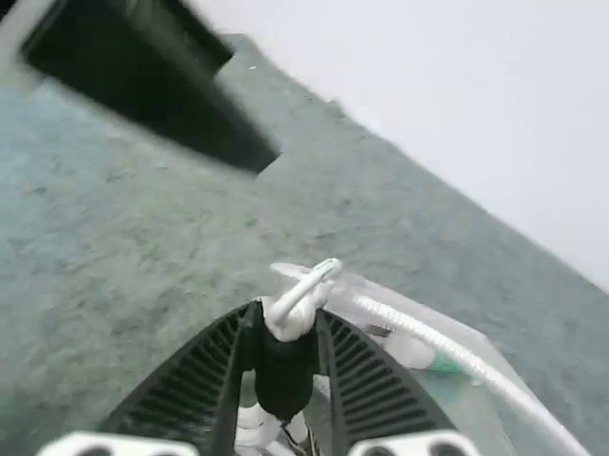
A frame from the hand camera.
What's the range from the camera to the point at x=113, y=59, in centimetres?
Its depth is about 10.0 cm.
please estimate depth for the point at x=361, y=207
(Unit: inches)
It's roughly 16.3 in from the lens.
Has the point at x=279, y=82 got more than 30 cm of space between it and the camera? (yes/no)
yes
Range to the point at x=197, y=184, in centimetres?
36.9 cm, roughly.
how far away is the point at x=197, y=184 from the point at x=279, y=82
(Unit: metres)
Somewhere around 0.265 m.
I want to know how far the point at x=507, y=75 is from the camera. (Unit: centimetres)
That's 42.7 cm.
